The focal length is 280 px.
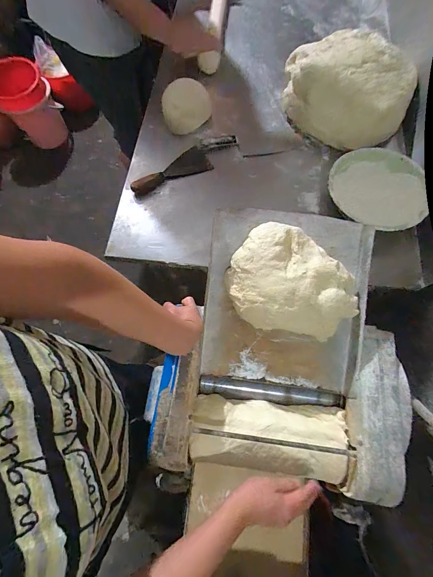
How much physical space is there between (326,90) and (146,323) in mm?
685

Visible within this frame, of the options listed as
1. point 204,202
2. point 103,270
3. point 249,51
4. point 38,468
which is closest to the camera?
point 38,468

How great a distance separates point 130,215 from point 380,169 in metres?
0.58

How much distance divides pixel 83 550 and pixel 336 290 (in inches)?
18.52

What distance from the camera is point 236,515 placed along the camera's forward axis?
0.41 metres

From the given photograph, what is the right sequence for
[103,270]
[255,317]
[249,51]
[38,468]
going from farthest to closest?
[249,51], [255,317], [103,270], [38,468]

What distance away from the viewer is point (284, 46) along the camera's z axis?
857mm

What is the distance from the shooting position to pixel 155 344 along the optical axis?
17.70 inches

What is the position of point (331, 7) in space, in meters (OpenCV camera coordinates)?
(0.356, -0.873, 0.871)

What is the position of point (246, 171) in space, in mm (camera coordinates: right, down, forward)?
(76, -294, 700)

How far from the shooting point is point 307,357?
22.30 inches

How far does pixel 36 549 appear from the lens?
185 millimetres

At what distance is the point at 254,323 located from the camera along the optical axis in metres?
0.53

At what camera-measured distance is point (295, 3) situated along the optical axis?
89.2 cm

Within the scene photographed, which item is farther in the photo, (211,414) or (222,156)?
(222,156)

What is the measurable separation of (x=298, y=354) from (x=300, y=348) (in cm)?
1.4

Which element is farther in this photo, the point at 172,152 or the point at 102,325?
the point at 172,152

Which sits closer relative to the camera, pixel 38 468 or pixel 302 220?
pixel 38 468

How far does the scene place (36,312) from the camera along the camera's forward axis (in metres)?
0.30

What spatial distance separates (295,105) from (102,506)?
856 mm

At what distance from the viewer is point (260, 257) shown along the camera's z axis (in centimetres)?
51.0

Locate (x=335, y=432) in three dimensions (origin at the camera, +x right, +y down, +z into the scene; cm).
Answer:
(22.0, 26.7, 51.9)

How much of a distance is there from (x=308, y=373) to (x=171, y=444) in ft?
0.96
